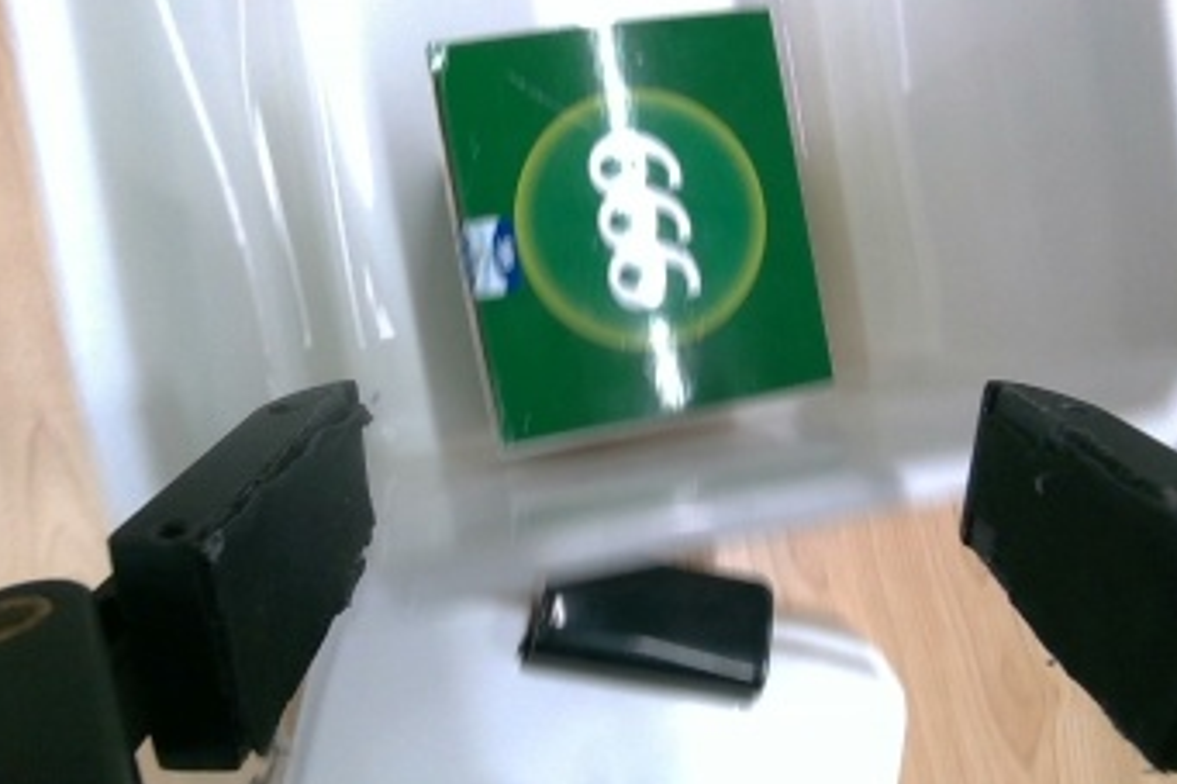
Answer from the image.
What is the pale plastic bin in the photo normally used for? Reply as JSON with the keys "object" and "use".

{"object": "plastic bin", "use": "storing or carrying things"}

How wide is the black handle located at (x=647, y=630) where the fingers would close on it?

3.5 cm

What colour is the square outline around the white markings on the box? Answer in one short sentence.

The outline is not a square but a circle, and it is yellowish.

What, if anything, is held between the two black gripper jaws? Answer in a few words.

Nothing, the jaws are open

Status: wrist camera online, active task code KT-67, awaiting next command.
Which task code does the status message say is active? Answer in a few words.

KT-67

